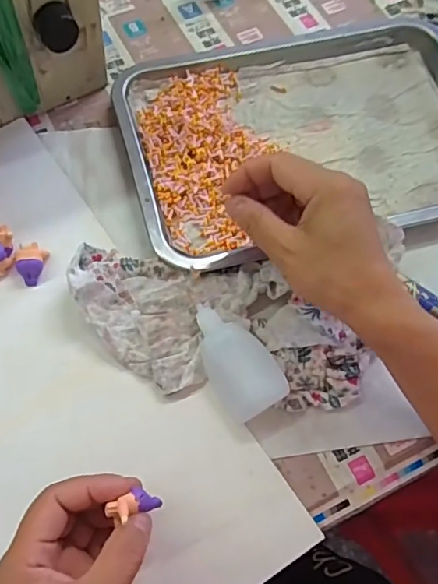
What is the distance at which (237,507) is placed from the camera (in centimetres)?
35.1

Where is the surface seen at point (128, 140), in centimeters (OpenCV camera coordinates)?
(-7.6, -12.5, 44.8)

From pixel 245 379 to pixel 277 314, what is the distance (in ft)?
0.207

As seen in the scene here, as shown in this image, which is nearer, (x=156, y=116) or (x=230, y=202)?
(x=230, y=202)

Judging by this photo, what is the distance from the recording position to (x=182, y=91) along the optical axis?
1.575 feet

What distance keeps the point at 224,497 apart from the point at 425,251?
25.1 centimetres

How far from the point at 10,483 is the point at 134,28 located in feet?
1.406

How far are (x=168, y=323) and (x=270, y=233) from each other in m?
0.099

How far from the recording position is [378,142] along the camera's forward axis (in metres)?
0.491

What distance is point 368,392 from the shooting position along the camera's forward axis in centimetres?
39.0

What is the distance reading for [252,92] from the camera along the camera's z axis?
50.5 cm

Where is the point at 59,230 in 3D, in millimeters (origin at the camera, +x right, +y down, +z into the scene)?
(-128, -48, 423)

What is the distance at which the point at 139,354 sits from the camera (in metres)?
0.377

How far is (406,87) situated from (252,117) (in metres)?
0.147

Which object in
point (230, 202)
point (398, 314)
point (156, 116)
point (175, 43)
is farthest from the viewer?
point (175, 43)

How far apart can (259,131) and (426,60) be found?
0.577ft

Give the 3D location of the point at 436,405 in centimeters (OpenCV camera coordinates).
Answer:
(13.2, 7.0, 33.9)

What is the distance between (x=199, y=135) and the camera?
45.7 cm

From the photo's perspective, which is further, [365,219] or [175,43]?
[175,43]

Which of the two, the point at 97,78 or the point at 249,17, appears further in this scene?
the point at 249,17

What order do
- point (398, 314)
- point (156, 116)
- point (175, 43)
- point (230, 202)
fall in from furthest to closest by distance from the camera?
point (175, 43) > point (156, 116) > point (230, 202) > point (398, 314)

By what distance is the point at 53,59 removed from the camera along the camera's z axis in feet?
1.429

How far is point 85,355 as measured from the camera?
379mm
